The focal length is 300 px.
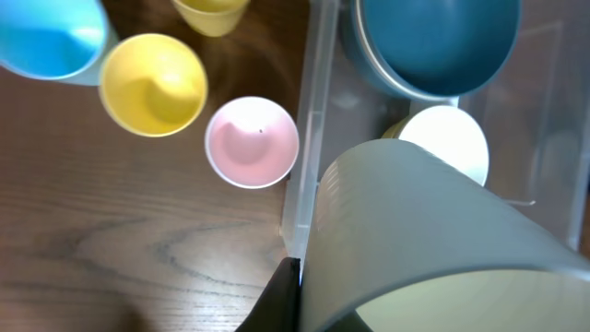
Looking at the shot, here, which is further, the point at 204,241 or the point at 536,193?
the point at 536,193

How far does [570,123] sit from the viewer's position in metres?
0.442

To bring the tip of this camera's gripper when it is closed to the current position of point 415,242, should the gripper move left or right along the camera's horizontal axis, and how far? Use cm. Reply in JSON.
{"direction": "right", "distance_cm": 2.6}

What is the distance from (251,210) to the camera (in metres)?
0.337

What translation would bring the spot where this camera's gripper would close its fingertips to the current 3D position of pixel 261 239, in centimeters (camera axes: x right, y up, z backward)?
(-4.0, -5.0, -24.8)

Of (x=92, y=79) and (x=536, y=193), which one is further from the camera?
(x=536, y=193)

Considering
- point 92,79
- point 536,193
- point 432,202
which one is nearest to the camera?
point 432,202

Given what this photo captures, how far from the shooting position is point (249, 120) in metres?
0.323

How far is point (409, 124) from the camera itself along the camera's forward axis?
12.52 inches

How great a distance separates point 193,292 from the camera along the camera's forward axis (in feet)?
1.080

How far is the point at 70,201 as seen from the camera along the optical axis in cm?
29.3

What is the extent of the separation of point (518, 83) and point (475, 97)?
0.249ft

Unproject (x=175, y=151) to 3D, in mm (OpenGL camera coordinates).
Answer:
(-127, 15, -313)

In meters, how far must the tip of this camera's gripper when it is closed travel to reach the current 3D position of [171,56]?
0.231

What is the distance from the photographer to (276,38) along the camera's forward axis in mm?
328

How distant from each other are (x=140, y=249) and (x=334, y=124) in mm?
252

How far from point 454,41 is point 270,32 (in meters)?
0.200

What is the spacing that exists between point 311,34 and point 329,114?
0.299ft

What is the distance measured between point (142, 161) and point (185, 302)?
0.528 feet

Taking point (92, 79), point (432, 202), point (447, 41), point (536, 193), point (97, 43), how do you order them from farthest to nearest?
1. point (536, 193)
2. point (447, 41)
3. point (97, 43)
4. point (92, 79)
5. point (432, 202)

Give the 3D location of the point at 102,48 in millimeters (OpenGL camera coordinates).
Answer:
(-141, 86, -215)

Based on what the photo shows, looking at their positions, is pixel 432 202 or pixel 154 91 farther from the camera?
pixel 154 91

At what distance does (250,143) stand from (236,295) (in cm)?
17.4

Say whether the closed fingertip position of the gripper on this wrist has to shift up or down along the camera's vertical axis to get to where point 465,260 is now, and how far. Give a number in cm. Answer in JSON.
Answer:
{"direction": "up", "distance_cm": 1.6}

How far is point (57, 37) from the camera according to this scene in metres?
0.257

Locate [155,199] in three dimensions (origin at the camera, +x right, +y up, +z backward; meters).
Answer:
(-0.148, -0.035, -0.312)

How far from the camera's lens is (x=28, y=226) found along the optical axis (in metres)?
0.286
